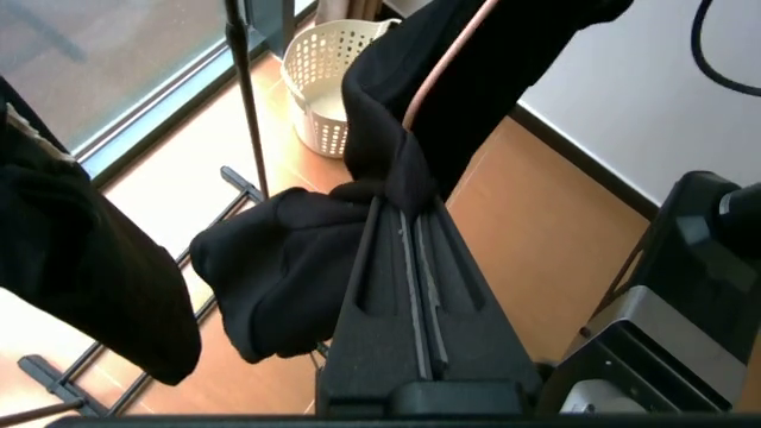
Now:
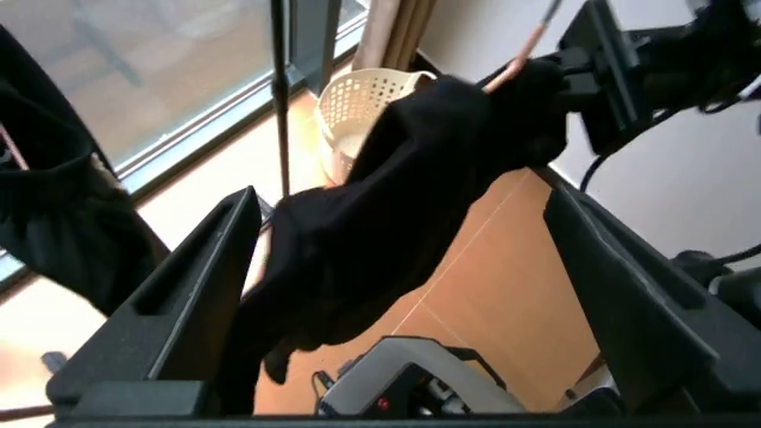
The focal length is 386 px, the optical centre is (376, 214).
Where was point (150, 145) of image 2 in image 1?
[106, 126]
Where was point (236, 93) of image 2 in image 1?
[193, 61]
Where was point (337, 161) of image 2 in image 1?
[310, 122]
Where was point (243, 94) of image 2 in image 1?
[201, 61]
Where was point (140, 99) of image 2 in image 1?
[86, 74]
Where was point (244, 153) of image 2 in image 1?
[210, 126]
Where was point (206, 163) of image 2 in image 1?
[170, 140]
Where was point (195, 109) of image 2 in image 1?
[150, 83]
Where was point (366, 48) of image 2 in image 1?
[328, 1]
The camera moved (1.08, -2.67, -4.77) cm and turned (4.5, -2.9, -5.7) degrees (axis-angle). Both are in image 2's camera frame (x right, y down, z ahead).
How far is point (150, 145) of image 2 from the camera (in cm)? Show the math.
Same point in image 1: (106, 126)
Lens distortion: small
Corrected for the turn = (106, 126) rotated by (-4.5, 2.9, 5.7) degrees = (146, 136)
Shift in y = 136 − 145 = -9 px, too small to triangulate
Estimated depth ≈ 135.7 cm
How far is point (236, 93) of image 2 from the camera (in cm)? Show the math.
Same point in image 1: (193, 61)
Lens distortion: small
Corrected for the turn = (193, 61) rotated by (-4.5, 2.9, 5.7) degrees = (235, 82)
Shift in y = 82 − 93 = -11 px
Pixels from centre = 82 − 214 = -132 px
Depth = (focal length × move down − pixels from centre × move ahead) / shift = (386 × (-2.67) − (-132) × (-4.77)) / (-11) = (-1030.62 − 629.64) / (-11) = -1660.26 / (-11) = 150.9 cm
